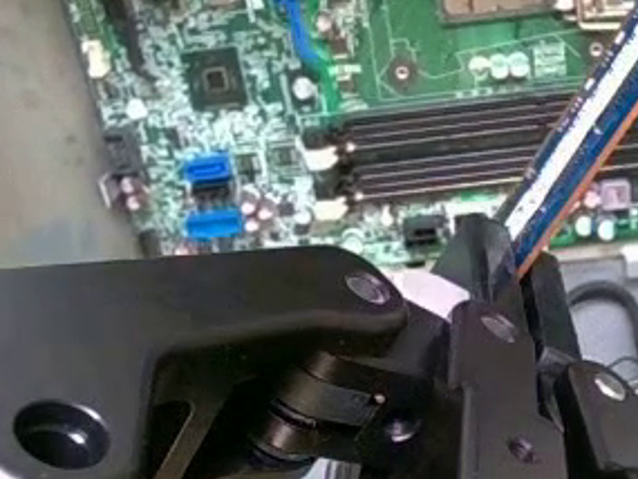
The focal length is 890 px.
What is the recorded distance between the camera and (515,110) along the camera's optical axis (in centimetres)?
34.2

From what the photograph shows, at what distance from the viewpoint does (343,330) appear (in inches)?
4.12

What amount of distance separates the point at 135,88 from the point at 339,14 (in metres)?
0.09

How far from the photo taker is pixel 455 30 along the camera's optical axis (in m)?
0.34

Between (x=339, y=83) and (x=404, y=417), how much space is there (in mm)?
254

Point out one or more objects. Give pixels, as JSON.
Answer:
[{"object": "ram", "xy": [630, 50]}]

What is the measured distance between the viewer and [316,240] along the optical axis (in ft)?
1.25

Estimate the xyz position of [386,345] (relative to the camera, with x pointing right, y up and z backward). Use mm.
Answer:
(9, -13, -112)

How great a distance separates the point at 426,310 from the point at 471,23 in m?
0.23

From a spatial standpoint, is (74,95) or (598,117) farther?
(74,95)

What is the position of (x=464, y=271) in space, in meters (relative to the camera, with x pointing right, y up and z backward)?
(0.024, -0.005, -0.144)

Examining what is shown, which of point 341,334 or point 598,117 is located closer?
point 341,334

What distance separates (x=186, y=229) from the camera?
14.95 inches

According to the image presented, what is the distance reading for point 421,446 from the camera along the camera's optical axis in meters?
0.10

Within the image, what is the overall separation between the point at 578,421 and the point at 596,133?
0.202 ft

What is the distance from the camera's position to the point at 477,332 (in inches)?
4.61

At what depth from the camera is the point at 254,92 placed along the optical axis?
0.36 metres
